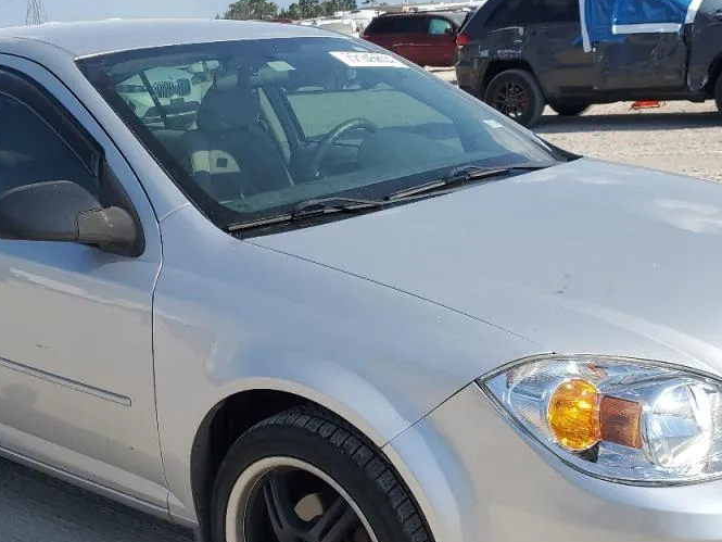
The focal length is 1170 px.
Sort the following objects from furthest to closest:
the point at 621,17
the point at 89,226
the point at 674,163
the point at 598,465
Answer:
the point at 621,17 > the point at 674,163 > the point at 89,226 > the point at 598,465

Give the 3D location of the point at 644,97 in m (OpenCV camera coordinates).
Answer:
(3.54, -2.16, 14.96)

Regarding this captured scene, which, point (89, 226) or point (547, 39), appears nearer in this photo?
point (89, 226)

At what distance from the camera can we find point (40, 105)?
370 cm

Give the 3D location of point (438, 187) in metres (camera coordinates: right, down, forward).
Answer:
(0.24, -0.26, 3.64)

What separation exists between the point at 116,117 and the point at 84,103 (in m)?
0.13

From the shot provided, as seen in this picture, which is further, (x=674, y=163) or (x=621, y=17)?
(x=621, y=17)

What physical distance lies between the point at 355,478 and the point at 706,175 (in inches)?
341

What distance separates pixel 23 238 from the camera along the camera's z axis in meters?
3.19

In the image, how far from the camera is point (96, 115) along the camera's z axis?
353 centimetres

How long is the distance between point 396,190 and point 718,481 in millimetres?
1455

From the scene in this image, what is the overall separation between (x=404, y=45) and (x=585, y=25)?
12740 millimetres

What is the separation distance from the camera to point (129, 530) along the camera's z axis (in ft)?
13.4

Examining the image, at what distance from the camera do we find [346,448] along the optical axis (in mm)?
2746

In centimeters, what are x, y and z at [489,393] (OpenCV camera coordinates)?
(28, 27, 255)

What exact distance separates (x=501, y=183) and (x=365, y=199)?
510 millimetres

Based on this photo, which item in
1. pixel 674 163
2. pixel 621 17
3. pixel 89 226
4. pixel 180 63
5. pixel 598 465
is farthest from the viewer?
pixel 621 17

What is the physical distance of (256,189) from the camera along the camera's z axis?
135 inches

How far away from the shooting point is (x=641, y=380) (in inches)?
99.7

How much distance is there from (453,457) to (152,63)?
6.09ft

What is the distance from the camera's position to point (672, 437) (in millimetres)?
2494

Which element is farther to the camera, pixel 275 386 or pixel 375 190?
pixel 375 190

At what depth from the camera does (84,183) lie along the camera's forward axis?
3541 mm
